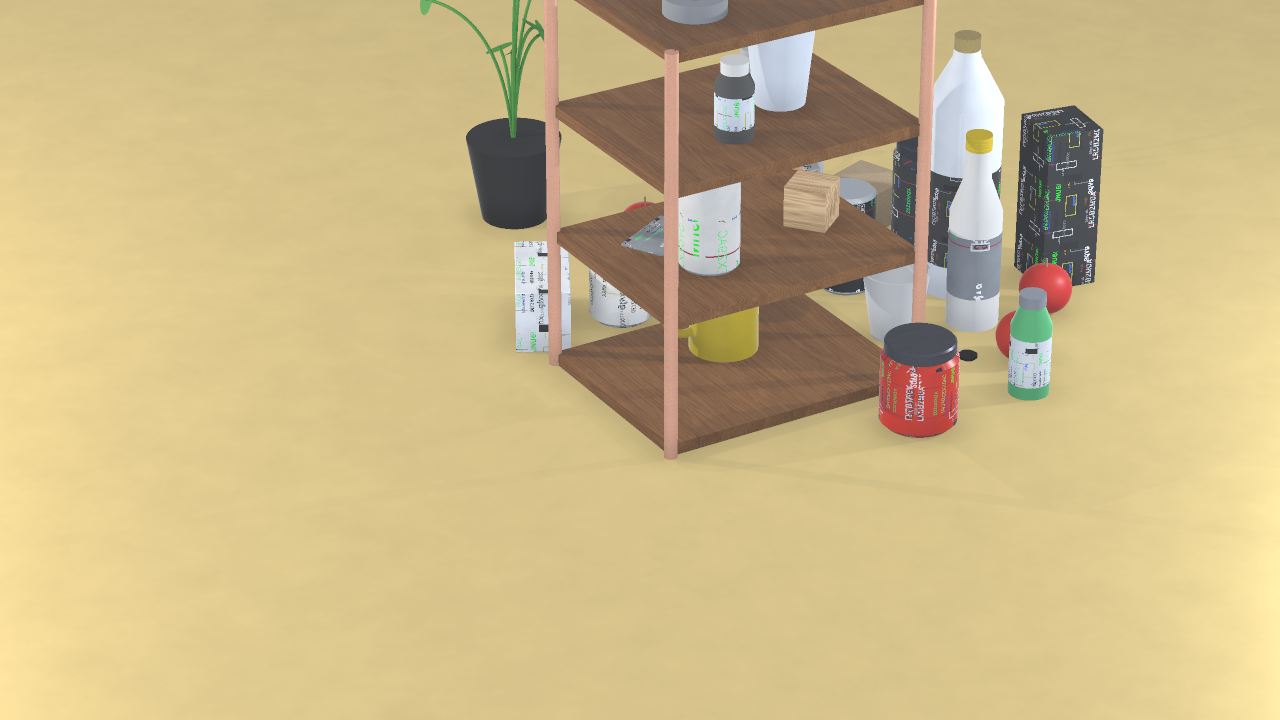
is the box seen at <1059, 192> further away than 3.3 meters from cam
Yes.
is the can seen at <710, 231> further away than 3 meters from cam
Yes.
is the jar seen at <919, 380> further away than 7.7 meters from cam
No.
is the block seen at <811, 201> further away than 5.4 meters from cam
No.
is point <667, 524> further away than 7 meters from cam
No.
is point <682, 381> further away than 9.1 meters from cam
No.
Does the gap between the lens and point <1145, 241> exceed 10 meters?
No.
